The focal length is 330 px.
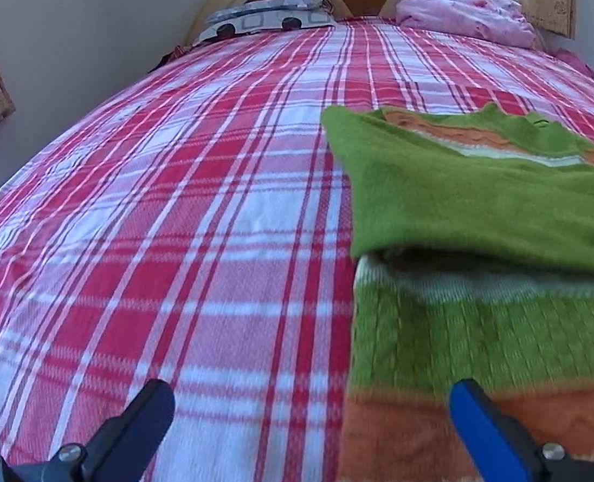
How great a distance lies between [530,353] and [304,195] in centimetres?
16.2

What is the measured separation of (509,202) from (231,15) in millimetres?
1448

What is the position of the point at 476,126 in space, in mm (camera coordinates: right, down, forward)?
(165, -112, 265)

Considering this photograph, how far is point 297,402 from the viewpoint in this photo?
113 mm

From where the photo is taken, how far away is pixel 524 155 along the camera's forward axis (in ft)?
0.721

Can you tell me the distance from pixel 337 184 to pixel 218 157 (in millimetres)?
118

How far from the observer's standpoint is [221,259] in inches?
7.14

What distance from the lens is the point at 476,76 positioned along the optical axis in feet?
1.466

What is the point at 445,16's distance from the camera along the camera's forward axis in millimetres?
948

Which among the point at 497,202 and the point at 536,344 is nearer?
the point at 536,344

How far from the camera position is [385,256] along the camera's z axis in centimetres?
14.8

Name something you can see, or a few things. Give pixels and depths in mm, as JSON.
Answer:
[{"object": "plaid bedspread", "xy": [155, 240], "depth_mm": 203}]

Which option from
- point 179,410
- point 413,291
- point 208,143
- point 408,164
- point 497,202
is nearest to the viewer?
point 179,410

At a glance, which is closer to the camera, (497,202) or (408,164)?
(497,202)

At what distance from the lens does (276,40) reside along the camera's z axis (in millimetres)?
895

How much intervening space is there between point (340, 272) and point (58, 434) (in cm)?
16.2

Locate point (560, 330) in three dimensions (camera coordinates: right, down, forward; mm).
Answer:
(110, 33, 103)

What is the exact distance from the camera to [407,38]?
773 millimetres
